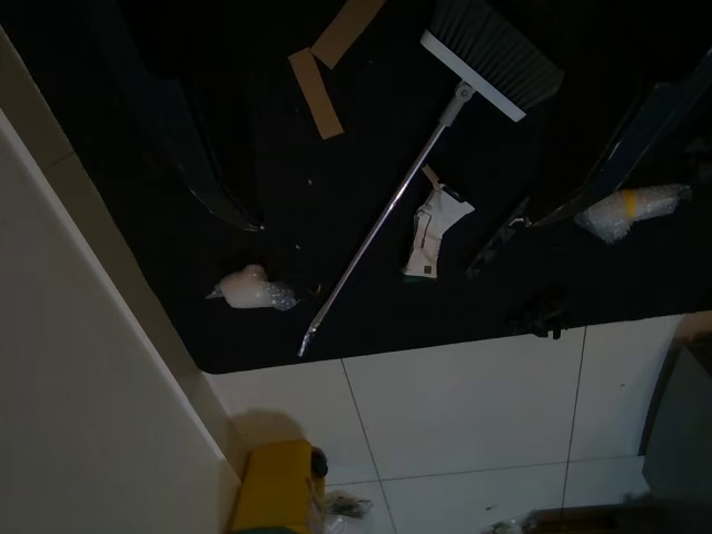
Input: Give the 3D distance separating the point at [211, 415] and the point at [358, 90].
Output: around 69.0 centimetres
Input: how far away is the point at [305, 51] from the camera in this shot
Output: around 53.9 centimetres
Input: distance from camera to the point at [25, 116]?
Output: around 58.9 centimetres
